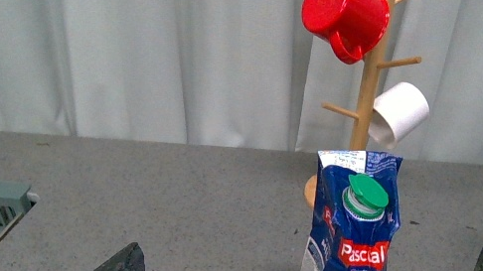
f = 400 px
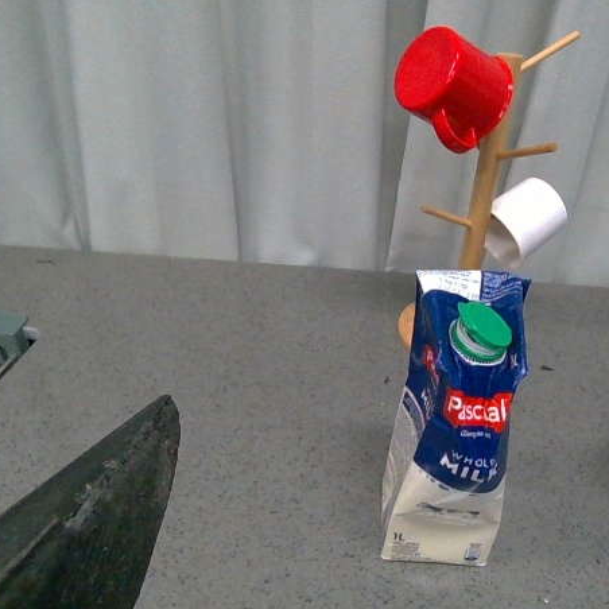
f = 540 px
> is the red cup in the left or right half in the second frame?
Right
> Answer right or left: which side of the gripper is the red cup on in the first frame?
Right
